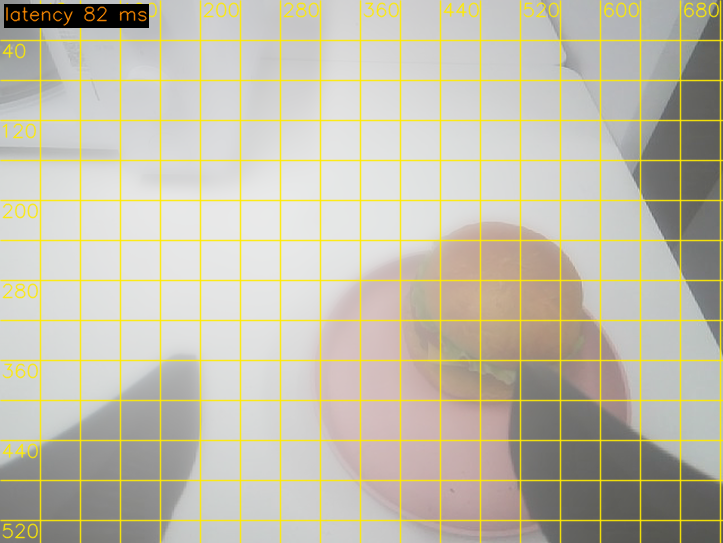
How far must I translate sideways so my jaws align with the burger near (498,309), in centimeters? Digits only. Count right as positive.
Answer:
+7.9
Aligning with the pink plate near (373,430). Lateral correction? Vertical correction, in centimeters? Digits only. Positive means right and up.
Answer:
+1.1, -15.6
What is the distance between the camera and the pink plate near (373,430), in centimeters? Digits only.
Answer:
35.0
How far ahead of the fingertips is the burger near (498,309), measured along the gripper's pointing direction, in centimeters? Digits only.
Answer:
17.7
